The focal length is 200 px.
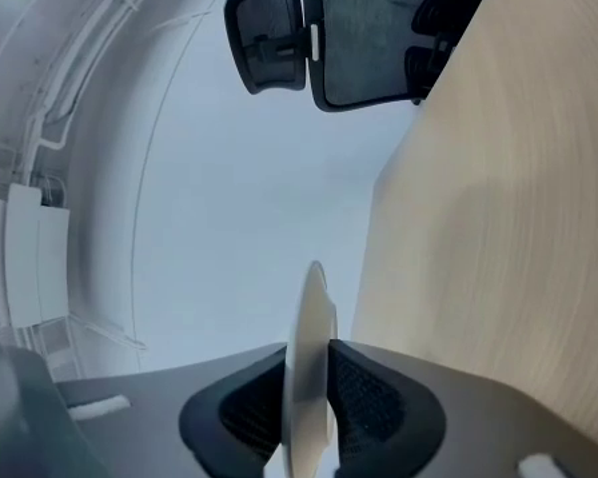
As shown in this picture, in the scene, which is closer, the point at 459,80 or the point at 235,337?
the point at 459,80

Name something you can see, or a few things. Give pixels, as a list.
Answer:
- plate [313, 349]
- table [587, 215]

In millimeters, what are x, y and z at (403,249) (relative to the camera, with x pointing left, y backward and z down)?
(-194, -344, 18)

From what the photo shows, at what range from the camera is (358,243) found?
0.86m

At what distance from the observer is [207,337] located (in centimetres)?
105.0

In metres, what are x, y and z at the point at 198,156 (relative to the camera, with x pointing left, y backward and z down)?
(0.579, -1.065, -0.467)

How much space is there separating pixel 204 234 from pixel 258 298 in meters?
0.44

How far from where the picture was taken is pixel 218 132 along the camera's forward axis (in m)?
1.04

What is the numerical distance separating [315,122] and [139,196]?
1.22 meters

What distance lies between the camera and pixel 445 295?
0.18 meters

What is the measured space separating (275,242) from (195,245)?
1.547 ft

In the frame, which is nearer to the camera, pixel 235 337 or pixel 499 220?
pixel 499 220

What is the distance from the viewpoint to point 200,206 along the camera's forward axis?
1.05m

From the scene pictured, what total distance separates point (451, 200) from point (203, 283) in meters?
1.14

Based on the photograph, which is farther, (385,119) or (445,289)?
(385,119)

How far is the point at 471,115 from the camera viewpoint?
14.9 centimetres

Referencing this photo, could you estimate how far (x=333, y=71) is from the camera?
0.47m

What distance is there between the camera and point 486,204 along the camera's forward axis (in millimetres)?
129
